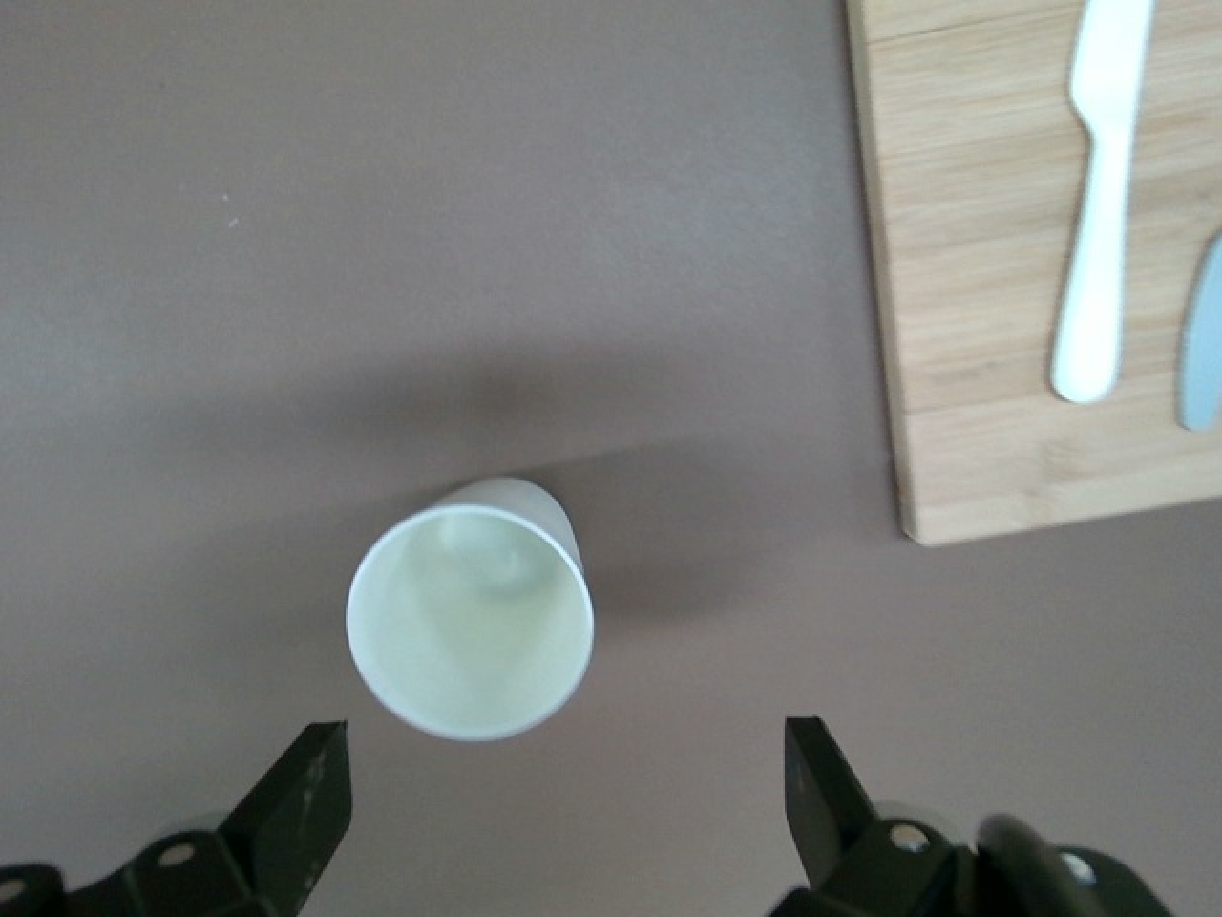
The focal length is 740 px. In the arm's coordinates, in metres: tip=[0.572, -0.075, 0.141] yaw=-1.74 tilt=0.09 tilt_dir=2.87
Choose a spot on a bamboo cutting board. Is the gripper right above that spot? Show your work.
Bamboo cutting board: pixel (991, 287)
Spot straight below the gripper: (580, 610)
Gap right in the image ≈ 0.152 m
Gap up in the image ≈ 0.099 m
Image right, in the arm's axes = (cos(yaw), sin(yaw)) = (cos(-1.74), sin(-1.74)) = (-0.168, -0.986)
Image up, in the arm's axes = (-sin(yaw), cos(yaw)) = (0.986, -0.168)
Move = gap right × image right + gap up × image up = 0.152 × (-0.168, -0.986) + 0.099 × (0.986, -0.168) = (0.072, -0.167) m
New position = tip + move = (0.572, -0.075) + (0.072, -0.167) = (0.644, -0.242) m
Length of the move = √(0.072² + (-0.167)²) = 0.182 m
Lined up (within 0.02 m)? 0.182 ≥ 0.02, so no
